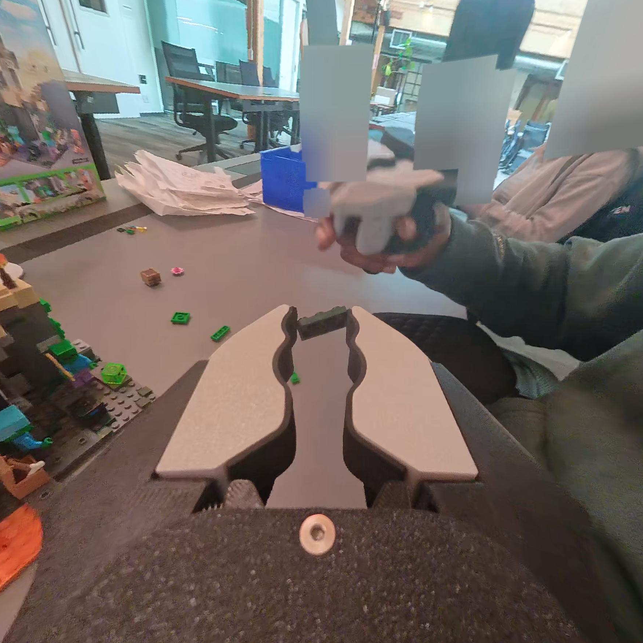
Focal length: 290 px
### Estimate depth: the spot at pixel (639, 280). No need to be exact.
Depth: 28 cm.

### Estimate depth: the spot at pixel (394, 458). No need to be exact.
Depth: 6 cm.

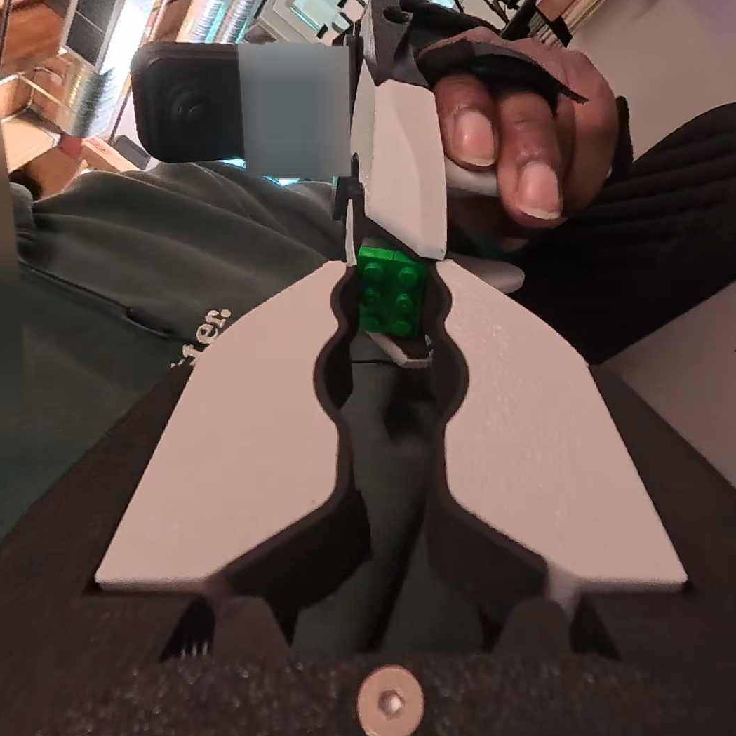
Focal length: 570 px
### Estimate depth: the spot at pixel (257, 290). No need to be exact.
Depth: 33 cm.

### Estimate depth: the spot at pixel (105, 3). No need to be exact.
Depth: 356 cm.

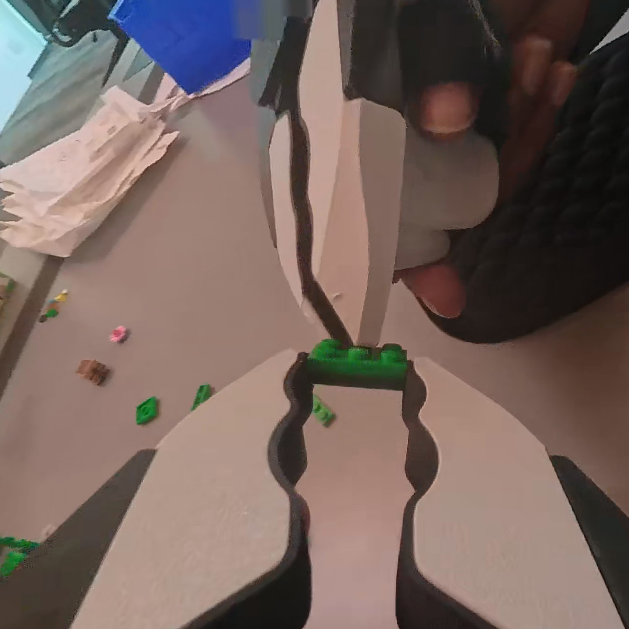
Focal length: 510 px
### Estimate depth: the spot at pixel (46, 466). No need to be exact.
Depth: 39 cm.

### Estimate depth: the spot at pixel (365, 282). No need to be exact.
Depth: 13 cm.

